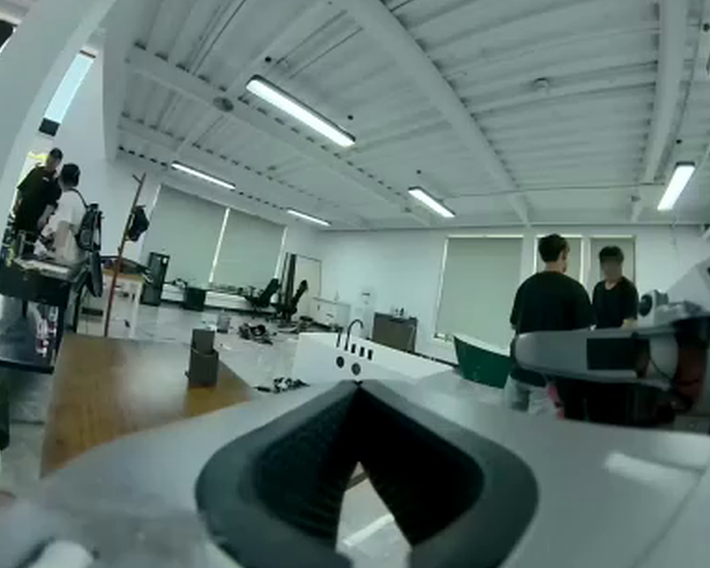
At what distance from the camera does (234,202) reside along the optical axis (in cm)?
485.8

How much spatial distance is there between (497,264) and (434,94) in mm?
3482

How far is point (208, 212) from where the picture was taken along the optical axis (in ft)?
16.02

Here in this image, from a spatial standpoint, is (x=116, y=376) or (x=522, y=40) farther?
(x=522, y=40)

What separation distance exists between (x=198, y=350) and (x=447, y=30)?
232.2 centimetres

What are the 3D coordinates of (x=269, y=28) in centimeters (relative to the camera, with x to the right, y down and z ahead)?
(-65.3, -192.4, 156.4)

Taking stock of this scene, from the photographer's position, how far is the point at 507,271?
4.46 metres

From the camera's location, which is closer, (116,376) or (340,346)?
(116,376)

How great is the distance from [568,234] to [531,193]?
1.15 meters

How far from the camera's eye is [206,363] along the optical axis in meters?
0.85

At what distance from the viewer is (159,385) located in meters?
0.72

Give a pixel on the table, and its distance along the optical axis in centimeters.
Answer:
[107, 387], 59.1 centimeters

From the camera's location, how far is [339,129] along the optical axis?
7.783 feet

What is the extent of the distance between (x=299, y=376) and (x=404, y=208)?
308.5 cm

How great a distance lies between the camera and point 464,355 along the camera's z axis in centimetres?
430.8

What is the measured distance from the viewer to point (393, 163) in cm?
346.6

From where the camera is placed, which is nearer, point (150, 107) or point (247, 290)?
point (150, 107)

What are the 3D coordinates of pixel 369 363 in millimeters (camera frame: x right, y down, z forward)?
(119, 676, 2395)
